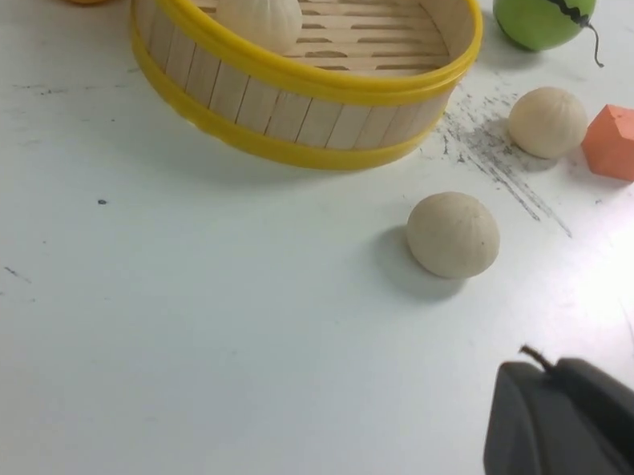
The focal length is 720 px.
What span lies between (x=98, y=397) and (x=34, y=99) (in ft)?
0.624

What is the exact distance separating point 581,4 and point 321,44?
0.712 ft

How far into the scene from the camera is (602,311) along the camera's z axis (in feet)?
1.469

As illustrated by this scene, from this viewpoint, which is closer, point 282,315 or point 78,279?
point 78,279

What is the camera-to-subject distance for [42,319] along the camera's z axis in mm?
326

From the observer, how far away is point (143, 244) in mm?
370

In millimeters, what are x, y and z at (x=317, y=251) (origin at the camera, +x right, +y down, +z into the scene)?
(0, 8, 404)

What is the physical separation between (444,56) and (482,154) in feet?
0.241

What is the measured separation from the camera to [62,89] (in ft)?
1.375

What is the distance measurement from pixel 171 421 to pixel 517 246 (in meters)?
0.248

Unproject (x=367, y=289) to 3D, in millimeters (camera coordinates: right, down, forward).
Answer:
(27, 29, 399)

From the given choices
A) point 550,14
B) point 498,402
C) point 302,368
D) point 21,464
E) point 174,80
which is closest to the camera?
point 498,402

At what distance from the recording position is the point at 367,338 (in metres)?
0.379

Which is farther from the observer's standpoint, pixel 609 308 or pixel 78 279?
pixel 609 308

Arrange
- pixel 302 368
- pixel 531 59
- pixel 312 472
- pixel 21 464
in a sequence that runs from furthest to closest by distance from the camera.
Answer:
pixel 531 59 → pixel 302 368 → pixel 312 472 → pixel 21 464

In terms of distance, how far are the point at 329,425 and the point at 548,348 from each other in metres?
0.146

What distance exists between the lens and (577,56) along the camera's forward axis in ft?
2.066

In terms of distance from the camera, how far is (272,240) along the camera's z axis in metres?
0.399

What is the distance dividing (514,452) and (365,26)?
0.440 m

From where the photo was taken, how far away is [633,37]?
68.1cm

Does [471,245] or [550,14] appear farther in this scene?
[550,14]

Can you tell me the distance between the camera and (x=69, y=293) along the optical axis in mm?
338

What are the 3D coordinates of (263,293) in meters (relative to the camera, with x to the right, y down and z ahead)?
(-0.028, 0.029, 0.375)
